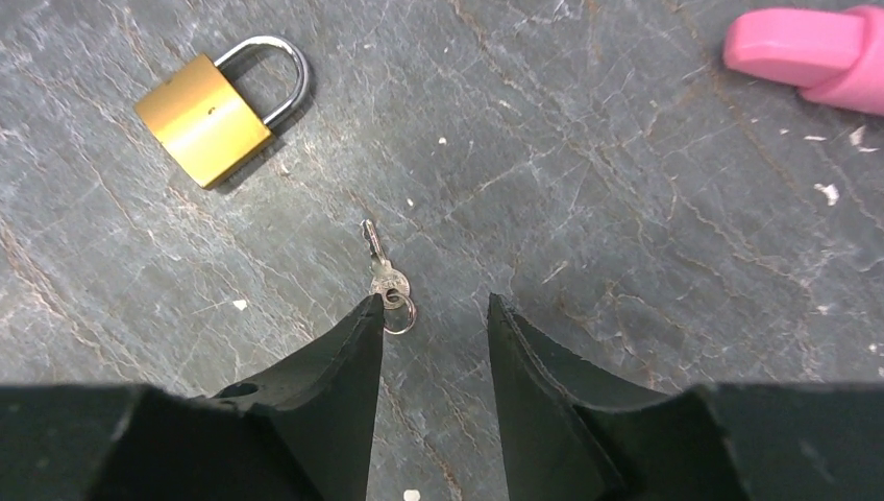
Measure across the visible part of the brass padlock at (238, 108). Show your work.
Actual span: about 3.8 cm
Endpoints: (198, 55), (265, 144)
Span in the image = sqrt((265 - 198)^2 + (144 - 55)^2) = 111 px
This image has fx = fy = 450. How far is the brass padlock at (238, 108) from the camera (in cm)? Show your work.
Distance = focal length * actual span / span in the image = 450 * 3.8 / 111 = 15.4 cm
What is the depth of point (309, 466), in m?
0.063
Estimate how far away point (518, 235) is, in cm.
17.1
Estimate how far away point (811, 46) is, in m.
0.150
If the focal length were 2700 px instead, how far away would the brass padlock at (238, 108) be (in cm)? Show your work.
Distance = focal length * actual span / span in the image = 2700 * 3.8 / 111 = 92.4 cm
